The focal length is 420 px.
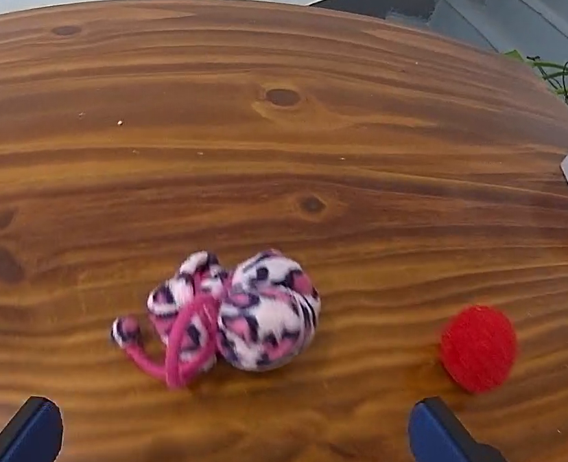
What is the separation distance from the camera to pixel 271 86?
319mm

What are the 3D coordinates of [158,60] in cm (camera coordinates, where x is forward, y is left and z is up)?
(31.6, 9.9, 14.2)

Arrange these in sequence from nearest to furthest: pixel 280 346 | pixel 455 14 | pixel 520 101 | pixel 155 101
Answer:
pixel 280 346, pixel 155 101, pixel 520 101, pixel 455 14

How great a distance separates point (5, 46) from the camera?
0.305 m

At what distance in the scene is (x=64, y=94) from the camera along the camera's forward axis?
0.884ft

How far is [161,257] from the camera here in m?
0.202

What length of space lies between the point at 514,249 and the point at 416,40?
319 mm

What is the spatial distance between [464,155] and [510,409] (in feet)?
0.680

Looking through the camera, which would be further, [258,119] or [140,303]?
[258,119]

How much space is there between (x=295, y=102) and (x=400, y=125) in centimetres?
8.7

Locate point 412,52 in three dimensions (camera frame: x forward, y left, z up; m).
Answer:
(0.438, -0.150, 0.205)

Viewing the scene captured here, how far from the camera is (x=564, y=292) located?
257 millimetres

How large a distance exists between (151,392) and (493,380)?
154mm

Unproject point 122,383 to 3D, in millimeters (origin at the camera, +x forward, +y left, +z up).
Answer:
(158, 67, -63)

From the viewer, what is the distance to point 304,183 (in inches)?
10.07

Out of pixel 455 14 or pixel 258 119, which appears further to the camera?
pixel 455 14

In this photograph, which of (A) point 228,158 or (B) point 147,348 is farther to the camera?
(A) point 228,158

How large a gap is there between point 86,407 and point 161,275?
2.85 inches

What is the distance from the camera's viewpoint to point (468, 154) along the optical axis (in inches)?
12.90

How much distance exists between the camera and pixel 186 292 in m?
0.159

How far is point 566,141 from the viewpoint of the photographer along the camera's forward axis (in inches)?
16.69

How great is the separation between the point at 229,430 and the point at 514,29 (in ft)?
5.927

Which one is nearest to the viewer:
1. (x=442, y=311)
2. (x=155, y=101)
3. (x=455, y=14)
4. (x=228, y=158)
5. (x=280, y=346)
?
(x=280, y=346)
